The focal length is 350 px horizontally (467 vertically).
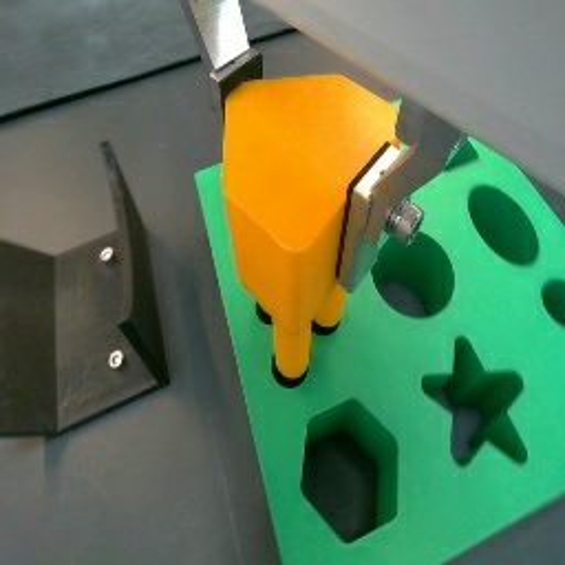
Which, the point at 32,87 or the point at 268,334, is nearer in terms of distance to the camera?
the point at 268,334

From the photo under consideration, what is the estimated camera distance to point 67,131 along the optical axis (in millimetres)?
371

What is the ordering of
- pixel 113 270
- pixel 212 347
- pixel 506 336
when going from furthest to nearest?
1. pixel 113 270
2. pixel 212 347
3. pixel 506 336

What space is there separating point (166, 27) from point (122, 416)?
33.3 cm

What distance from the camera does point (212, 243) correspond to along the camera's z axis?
0.239 metres

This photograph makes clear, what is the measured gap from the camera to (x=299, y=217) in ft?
0.378

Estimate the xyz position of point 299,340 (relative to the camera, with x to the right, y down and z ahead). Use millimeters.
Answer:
(11, 21, 163)

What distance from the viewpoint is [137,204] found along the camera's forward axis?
1.064 ft

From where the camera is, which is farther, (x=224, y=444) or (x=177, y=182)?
(x=177, y=182)

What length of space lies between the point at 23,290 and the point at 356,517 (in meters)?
0.269

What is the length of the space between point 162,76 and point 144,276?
237mm

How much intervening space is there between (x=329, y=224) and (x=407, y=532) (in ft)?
0.405

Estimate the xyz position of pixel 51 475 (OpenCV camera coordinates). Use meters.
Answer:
(-0.150, 0.097, 0.228)

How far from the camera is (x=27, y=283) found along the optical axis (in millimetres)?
266

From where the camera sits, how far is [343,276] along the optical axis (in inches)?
5.54

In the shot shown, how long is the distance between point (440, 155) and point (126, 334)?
0.173m

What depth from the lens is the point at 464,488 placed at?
170mm

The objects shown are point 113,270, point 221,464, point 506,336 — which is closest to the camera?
point 506,336

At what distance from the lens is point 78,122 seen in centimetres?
37.6

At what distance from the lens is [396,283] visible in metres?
0.276

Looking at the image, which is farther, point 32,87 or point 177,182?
point 32,87

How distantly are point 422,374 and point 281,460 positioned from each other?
0.088m

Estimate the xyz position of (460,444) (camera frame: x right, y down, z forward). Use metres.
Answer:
(0.121, 0.080, 0.224)
